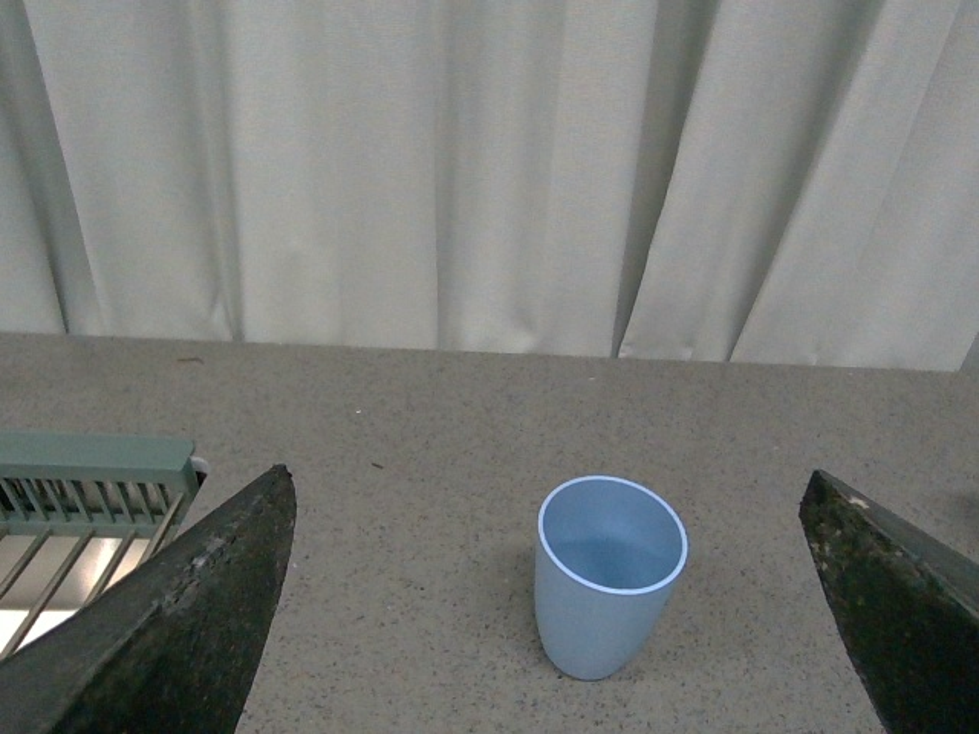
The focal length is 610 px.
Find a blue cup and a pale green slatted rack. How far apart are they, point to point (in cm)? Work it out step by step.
Blue cup: at (609, 539), depth ≈ 37.1 cm
Pale green slatted rack: at (83, 488), depth ≈ 49.4 cm
Gap across the image ≈ 40.4 cm
Depth gap = 49.4 − 37.1 = 12.3 cm
Distance = √(gap across the image² + depth gap²) = √(40.4² + 12.3²) = 42.2 cm
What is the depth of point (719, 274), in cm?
62.8
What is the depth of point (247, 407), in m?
0.56
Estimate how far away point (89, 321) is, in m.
0.67
